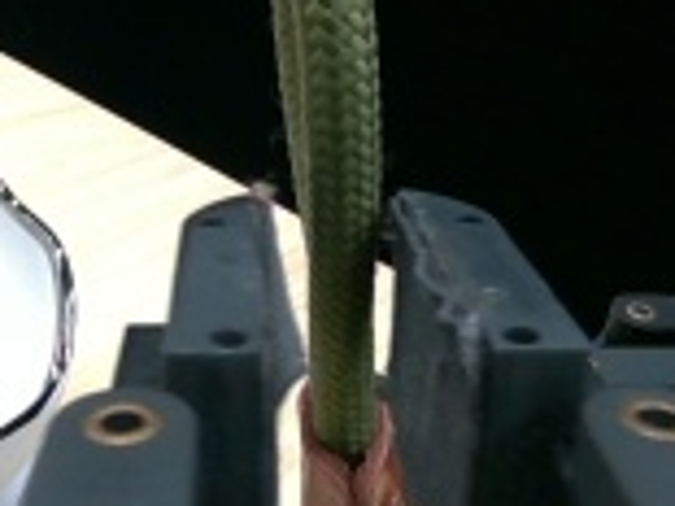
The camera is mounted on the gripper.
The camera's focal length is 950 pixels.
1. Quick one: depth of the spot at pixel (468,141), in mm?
1017
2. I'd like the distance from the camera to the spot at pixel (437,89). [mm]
1016
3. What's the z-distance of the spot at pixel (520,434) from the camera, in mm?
79
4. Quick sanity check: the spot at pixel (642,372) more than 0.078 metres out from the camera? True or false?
True
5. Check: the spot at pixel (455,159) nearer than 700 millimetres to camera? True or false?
False
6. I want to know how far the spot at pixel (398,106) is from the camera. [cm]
104.5
